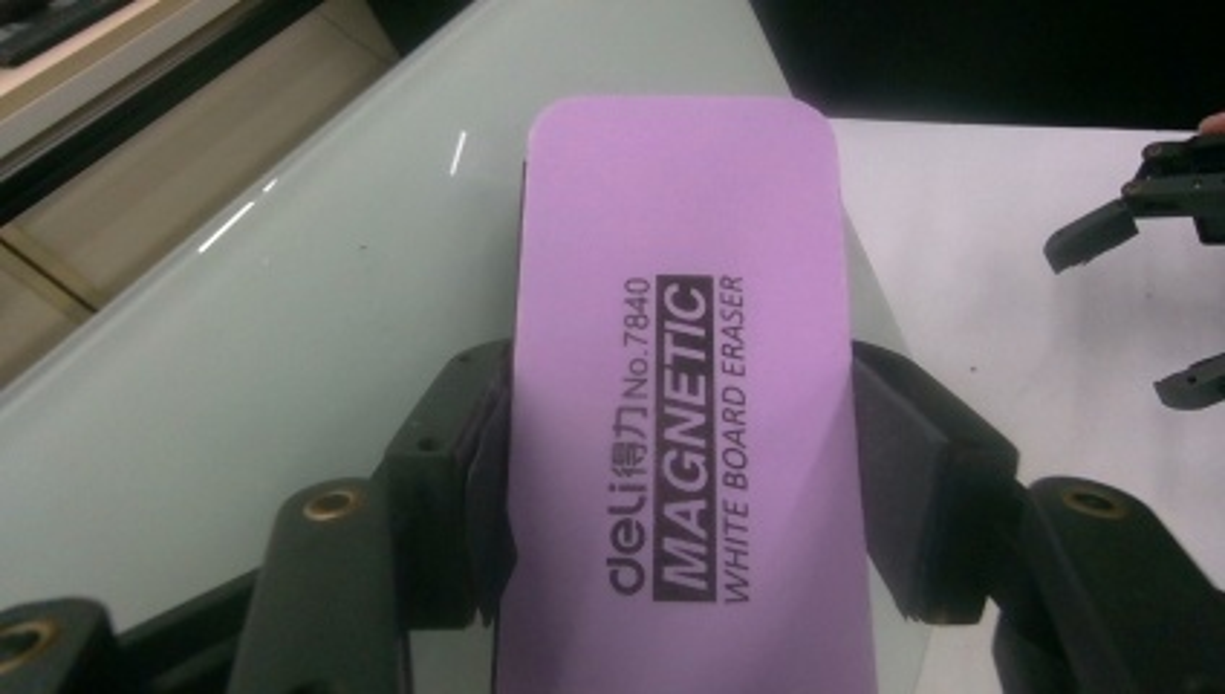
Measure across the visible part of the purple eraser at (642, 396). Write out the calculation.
Real size ≈ 4.4 cm
Edges: (515, 396), (850, 396)
Size in pixels = 850 − 515 = 335 px
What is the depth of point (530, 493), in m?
0.079
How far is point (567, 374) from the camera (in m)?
0.082
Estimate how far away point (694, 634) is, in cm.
7.4
